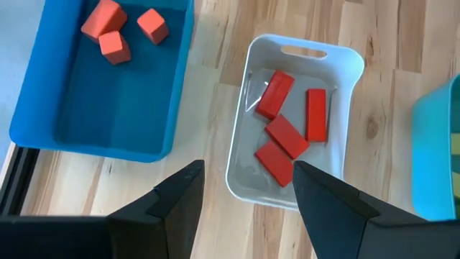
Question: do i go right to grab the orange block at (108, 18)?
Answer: No.

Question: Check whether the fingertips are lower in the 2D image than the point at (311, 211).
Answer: No.

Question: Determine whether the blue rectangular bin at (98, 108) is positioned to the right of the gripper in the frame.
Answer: No.

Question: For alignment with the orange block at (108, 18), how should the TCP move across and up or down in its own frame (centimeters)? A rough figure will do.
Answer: Left: 19 centimetres / up: 10 centimetres.

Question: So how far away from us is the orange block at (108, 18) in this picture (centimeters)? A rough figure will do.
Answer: About 33 centimetres.

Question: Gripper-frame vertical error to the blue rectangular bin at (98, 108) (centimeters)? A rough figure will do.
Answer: Down: 3 centimetres.

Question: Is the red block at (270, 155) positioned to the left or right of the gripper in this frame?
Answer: Right.

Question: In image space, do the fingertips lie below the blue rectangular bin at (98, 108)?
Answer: Yes.

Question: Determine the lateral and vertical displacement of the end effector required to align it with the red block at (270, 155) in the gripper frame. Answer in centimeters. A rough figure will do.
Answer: Right: 4 centimetres / down: 8 centimetres.

